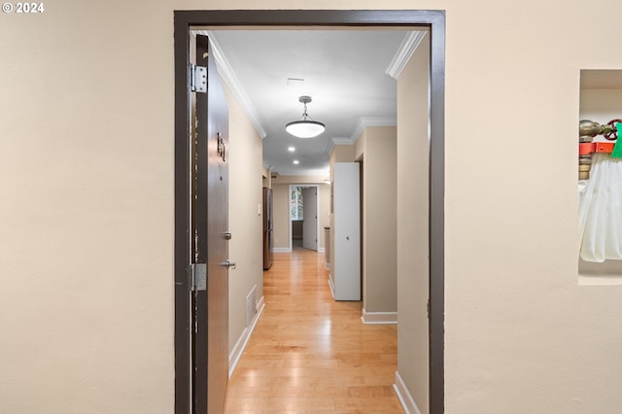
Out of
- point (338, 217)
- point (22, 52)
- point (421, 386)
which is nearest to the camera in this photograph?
point (22, 52)

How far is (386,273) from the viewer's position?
3.87 m

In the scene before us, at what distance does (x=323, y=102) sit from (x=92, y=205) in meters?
2.57

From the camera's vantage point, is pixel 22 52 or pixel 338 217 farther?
pixel 338 217

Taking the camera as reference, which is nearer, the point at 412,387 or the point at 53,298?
the point at 53,298

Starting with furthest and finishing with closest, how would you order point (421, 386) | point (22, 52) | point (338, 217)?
point (338, 217) → point (421, 386) → point (22, 52)

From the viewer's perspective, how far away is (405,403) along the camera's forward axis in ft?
6.80

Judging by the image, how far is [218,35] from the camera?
1.96 meters

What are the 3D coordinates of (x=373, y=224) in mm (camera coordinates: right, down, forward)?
(796, 216, 3848)

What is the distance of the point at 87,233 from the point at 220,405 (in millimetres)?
1108

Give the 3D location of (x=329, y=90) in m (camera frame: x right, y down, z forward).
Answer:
(0.18, -1.12, 2.91)

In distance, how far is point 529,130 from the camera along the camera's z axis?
115 centimetres

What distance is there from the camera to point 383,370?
8.51ft

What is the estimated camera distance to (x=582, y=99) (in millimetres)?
1335

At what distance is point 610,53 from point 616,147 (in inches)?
14.1

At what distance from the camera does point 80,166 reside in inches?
44.8

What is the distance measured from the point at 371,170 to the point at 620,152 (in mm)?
2688

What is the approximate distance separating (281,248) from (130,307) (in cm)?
908

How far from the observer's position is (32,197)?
44.6 inches

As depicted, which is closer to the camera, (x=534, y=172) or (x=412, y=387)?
(x=534, y=172)

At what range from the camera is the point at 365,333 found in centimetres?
343

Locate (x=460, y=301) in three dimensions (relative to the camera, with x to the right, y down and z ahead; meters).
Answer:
(0.57, 0.36, 1.15)

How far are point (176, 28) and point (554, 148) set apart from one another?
149 cm
